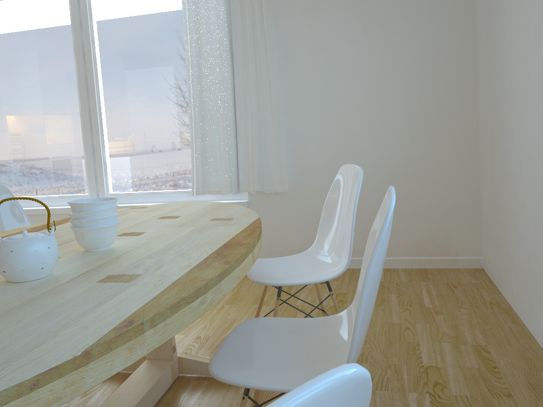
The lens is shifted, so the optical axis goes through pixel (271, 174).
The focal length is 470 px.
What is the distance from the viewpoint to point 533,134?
2128 mm

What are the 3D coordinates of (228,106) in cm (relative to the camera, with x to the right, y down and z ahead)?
(-33, -51, 355)

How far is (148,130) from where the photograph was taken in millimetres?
3926

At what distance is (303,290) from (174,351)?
49.5 inches

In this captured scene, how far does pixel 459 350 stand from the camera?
7.13ft

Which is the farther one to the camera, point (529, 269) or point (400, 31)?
point (400, 31)

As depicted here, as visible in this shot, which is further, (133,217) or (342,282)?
(342,282)

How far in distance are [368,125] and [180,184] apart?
1.61 metres

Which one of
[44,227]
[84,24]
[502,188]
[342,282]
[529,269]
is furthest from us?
[84,24]

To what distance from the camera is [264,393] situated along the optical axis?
1921mm

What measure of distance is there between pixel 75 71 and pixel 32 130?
0.67m

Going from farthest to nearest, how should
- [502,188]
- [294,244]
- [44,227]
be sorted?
[294,244] → [502,188] → [44,227]

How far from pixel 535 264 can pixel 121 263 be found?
1.87 metres

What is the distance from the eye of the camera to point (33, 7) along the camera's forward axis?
159 inches

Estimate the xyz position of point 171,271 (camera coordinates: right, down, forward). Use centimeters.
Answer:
(-25, 25, 119)

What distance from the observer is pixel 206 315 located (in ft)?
9.24

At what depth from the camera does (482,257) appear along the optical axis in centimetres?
334

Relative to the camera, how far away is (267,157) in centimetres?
354

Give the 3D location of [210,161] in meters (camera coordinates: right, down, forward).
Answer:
(-0.47, -0.10, 3.62)

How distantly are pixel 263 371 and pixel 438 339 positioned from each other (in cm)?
141

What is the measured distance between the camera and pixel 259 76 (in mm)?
3518

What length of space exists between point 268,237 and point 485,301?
1.61 meters

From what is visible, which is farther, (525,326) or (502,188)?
(502,188)
